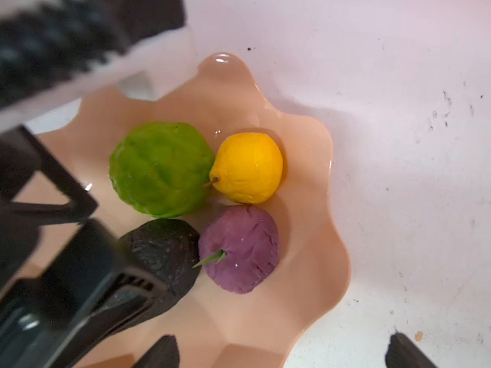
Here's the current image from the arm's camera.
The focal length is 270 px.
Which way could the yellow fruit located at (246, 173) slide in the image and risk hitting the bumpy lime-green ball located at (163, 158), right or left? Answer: left
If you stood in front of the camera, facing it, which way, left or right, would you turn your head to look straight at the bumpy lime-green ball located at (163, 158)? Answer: right
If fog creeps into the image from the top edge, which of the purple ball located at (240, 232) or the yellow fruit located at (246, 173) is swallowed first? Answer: the yellow fruit
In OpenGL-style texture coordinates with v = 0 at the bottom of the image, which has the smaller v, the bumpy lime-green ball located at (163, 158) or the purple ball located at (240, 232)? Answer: the purple ball
